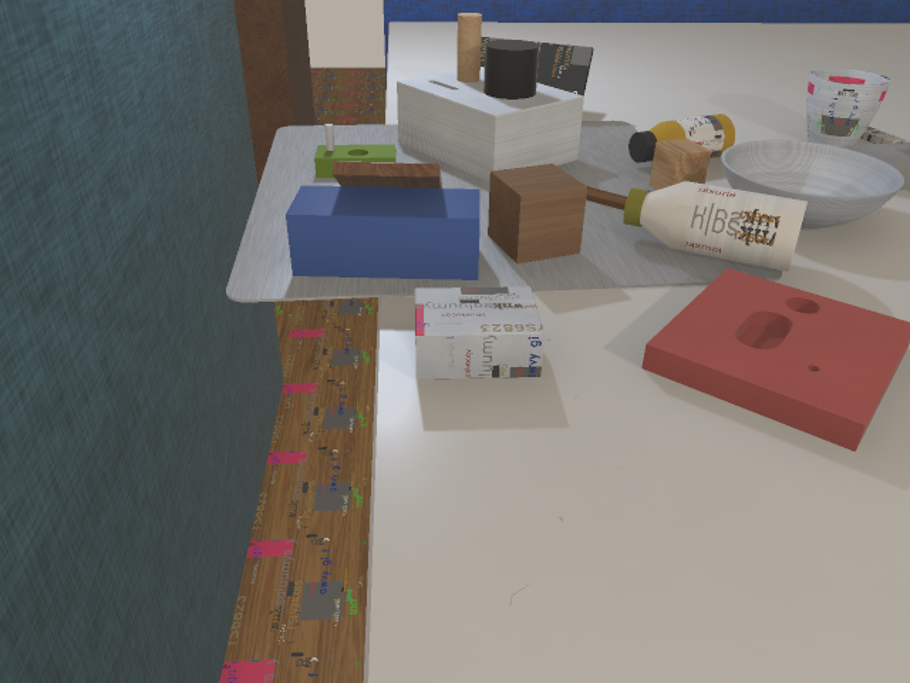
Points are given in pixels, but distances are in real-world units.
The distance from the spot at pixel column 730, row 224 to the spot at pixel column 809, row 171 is 21.0 cm.
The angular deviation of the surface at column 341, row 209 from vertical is 88 degrees.
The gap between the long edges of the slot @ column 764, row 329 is 2.7 cm.
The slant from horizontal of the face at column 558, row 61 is 63 degrees.
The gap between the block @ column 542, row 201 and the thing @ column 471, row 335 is 9.1 cm.
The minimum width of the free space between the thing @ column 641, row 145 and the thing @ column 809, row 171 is 6.0 cm.
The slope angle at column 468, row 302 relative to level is 0 degrees.
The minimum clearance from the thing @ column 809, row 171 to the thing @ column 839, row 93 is 13.3 cm.
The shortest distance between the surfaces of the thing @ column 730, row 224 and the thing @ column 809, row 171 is 2.4 cm.
